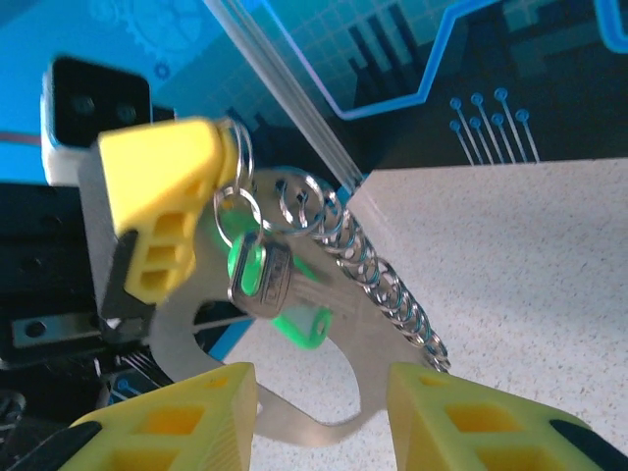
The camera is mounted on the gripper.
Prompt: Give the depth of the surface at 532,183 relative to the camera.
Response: 21.9 in

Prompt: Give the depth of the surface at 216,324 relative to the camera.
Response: 6.4 in

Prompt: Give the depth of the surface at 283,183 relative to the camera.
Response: 4.6 in

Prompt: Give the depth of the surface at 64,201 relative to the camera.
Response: 6.1 in

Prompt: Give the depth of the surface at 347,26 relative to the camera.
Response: 24.1 in

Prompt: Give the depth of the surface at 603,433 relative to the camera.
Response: 12.5 in

